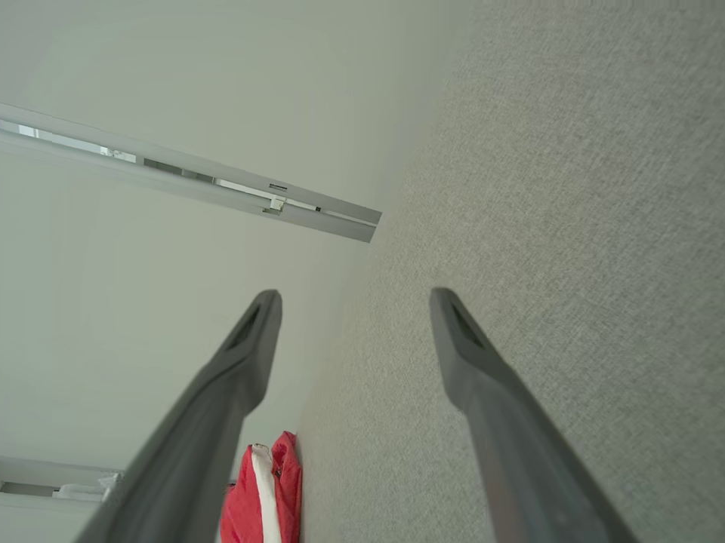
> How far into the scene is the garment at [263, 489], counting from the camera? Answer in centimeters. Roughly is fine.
49
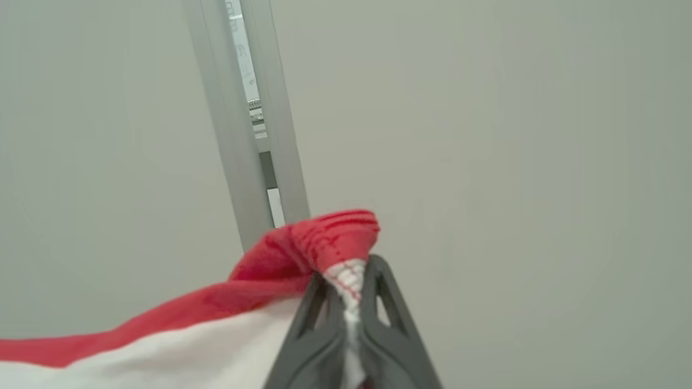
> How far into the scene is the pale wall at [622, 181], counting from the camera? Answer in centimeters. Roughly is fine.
41
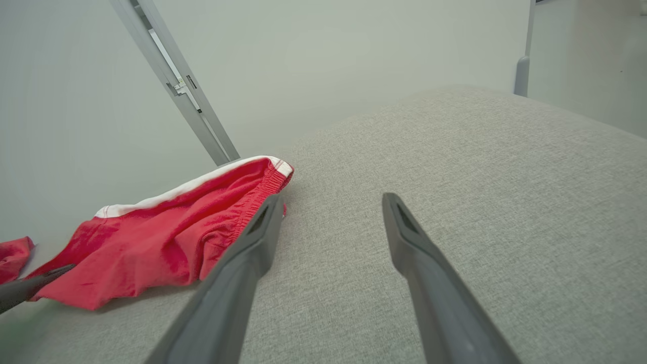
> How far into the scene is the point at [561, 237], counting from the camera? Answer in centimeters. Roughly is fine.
17
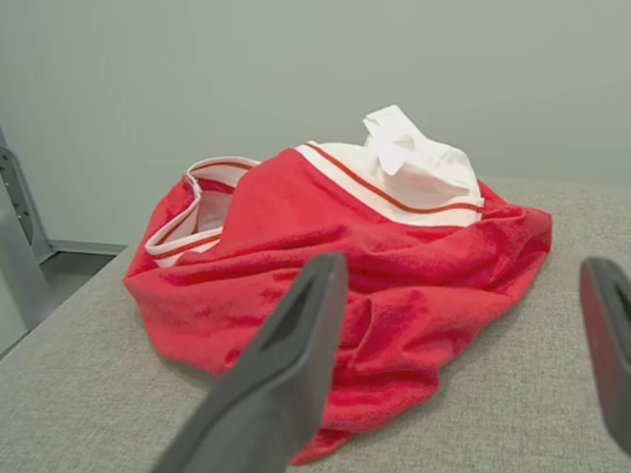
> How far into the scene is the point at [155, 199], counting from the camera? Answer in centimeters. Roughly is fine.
95
